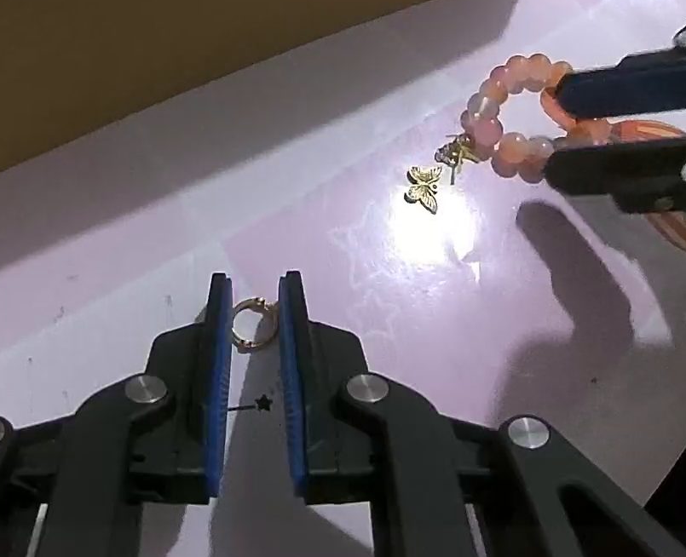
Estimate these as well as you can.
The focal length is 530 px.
* **true distance the spot at <380, 24> to the spot at <48, 46>:** 12.0 centimetres.
* **true distance the spot at <249, 191> to the spot at <230, 169>:** 0.9 centimetres.
* **true distance the spot at <206, 152> to the spot at <216, 247>:** 3.1 centimetres.
* **viewer distance to the spot at <216, 247>:** 13.5 centimetres.
